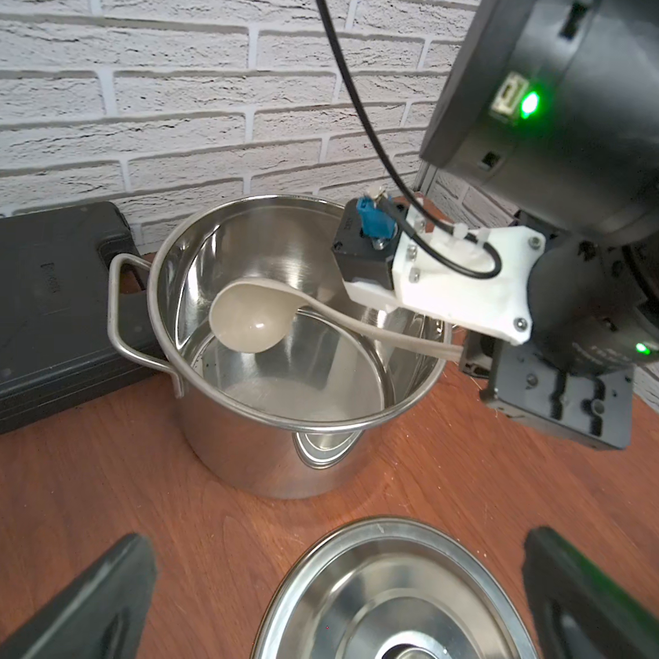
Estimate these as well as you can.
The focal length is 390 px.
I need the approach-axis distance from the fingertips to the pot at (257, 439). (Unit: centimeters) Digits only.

16

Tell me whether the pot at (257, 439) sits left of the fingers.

yes

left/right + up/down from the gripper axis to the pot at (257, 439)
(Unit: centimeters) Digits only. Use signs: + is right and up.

(-6, -12)

